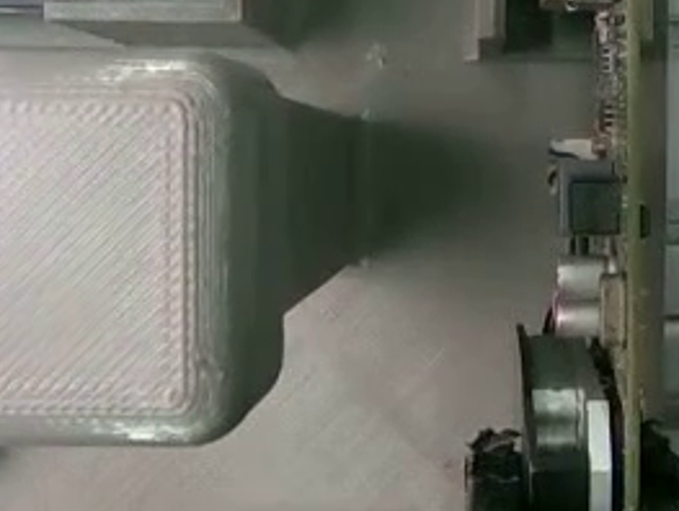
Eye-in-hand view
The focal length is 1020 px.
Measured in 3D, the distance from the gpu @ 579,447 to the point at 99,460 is 13 centimetres.
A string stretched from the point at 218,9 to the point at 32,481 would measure 11 centimetres.
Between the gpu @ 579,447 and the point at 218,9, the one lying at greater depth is the point at 218,9.
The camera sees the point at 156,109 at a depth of 7 centimetres.
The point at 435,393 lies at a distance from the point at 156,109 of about 15 centimetres.
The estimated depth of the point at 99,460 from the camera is 23 centimetres.
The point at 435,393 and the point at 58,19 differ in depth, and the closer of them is the point at 58,19.
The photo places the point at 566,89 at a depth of 21 centimetres.
